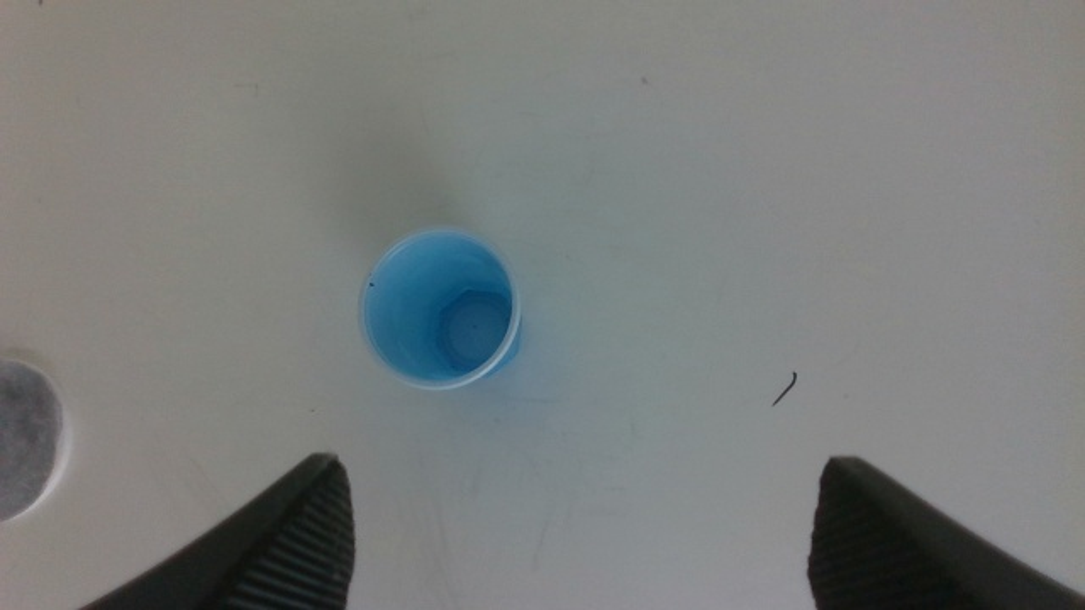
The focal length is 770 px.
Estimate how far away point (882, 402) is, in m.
0.380
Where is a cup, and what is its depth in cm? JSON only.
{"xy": [443, 309], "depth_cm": 40.8}
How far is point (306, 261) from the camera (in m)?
0.430
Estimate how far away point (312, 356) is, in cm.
42.2
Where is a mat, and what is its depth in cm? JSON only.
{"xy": [26, 434], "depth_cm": 42.6}
